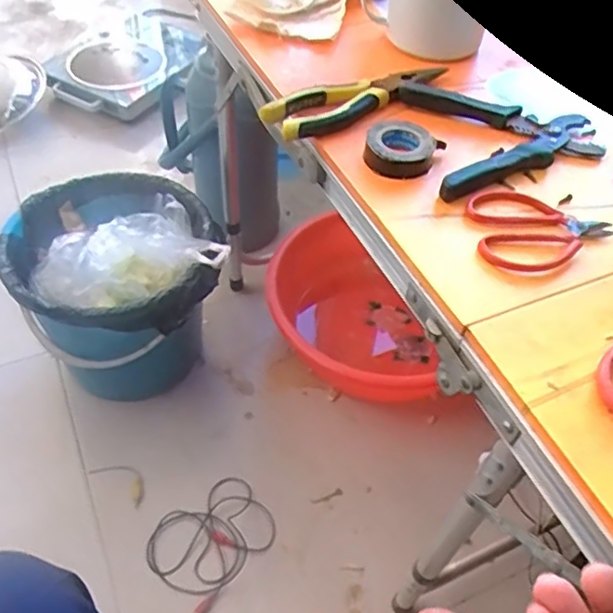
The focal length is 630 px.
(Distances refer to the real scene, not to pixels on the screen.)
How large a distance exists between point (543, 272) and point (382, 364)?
2.067 feet

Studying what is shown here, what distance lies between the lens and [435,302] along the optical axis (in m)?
0.413

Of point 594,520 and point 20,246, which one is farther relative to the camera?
point 20,246

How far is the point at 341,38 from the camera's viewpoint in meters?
0.599

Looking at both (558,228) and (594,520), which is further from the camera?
(558,228)

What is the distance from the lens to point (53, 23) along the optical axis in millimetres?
1325

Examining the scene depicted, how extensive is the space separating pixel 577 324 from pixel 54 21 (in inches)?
51.75

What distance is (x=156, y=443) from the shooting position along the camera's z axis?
90.4cm

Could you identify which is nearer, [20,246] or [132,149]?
[20,246]

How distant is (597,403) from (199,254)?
20.69 inches

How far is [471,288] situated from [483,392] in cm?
6.8

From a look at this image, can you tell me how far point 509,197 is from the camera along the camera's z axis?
46.6 centimetres

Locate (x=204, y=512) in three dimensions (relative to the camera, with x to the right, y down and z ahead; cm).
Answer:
(-13.7, 27.7, 84.2)

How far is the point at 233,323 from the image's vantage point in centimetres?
110.0

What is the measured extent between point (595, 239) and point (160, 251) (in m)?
0.532

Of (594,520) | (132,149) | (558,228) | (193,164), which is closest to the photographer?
(594,520)

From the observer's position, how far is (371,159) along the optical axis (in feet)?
1.568

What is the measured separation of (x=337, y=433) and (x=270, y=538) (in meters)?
0.180

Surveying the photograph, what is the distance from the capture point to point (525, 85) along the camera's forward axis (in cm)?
57.9

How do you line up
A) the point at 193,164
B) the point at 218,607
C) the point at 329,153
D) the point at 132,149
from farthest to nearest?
the point at 132,149
the point at 193,164
the point at 218,607
the point at 329,153

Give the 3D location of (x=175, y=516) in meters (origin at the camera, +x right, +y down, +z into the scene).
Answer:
(-0.177, 0.284, 0.844)

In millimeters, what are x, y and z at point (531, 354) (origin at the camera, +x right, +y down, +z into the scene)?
(137, 29, 381)

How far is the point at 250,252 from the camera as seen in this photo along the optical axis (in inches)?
41.37
